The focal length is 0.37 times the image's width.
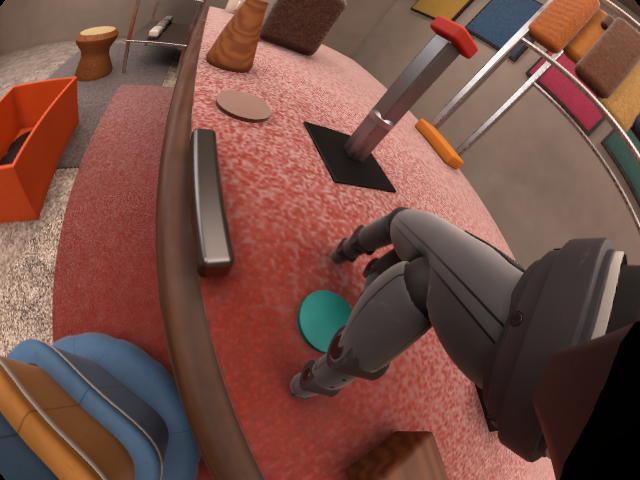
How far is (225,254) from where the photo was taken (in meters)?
0.14

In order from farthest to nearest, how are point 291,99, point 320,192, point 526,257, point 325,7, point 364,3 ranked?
point 364,3 → point 526,257 → point 325,7 → point 291,99 → point 320,192

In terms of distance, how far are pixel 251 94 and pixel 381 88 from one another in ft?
3.35

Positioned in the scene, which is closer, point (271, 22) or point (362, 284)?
point (362, 284)

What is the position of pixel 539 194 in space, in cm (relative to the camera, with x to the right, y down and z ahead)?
(183.4, -38.0, 137.0)

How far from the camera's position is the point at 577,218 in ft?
3.59

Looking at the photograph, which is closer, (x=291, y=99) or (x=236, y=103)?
(x=236, y=103)

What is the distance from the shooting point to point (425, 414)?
0.17 metres

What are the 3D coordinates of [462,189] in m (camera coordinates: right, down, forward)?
(0.479, -0.170, 0.693)

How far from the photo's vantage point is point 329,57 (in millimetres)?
890

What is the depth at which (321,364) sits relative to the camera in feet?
0.36

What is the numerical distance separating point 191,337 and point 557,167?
2391 mm

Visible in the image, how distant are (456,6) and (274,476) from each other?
356.0cm

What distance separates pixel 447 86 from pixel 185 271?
2.83 metres

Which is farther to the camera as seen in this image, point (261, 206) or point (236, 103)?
point (236, 103)

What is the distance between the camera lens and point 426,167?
56.2cm

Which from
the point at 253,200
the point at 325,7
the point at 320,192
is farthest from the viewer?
the point at 325,7

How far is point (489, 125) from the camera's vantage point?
1.22 metres

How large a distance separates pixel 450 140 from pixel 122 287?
2.71 metres

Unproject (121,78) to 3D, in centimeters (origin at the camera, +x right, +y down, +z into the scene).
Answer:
(-156.6, -127.4, 110.0)

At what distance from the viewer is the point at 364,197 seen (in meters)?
0.30

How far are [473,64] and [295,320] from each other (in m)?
2.85

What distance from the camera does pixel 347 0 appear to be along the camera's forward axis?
80.25 inches
